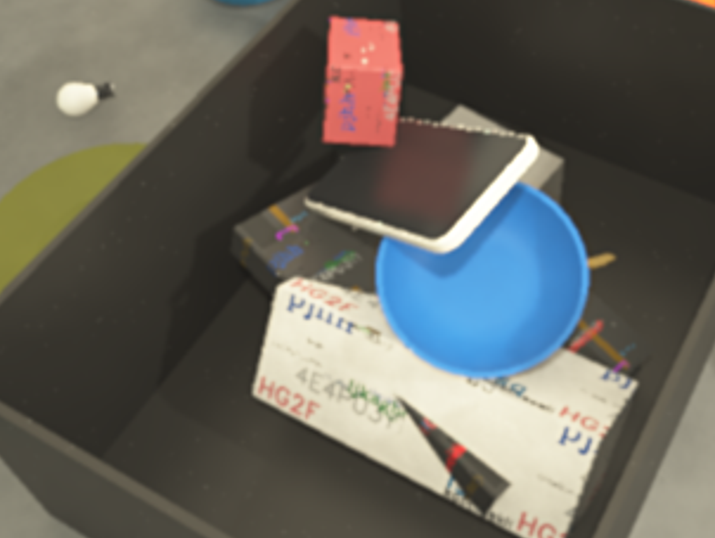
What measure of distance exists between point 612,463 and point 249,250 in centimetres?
24.7

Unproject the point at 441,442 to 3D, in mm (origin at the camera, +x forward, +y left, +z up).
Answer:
(537, -45, -90)

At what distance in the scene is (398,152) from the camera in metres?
0.578

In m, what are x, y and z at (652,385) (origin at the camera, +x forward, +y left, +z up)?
(0.622, -0.184, -0.073)

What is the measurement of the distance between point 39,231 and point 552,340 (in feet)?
1.287

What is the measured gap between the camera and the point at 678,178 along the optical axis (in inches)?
27.46

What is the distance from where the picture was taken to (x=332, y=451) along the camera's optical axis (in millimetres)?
622

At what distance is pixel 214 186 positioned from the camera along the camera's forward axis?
615 mm

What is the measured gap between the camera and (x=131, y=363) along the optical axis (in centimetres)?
62.1

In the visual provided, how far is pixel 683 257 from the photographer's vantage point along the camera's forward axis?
2.208ft

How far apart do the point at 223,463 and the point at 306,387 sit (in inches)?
3.34

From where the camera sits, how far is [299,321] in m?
0.568

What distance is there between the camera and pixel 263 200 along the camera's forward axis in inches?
26.53

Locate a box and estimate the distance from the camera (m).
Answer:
(493, 418), 0.523 m
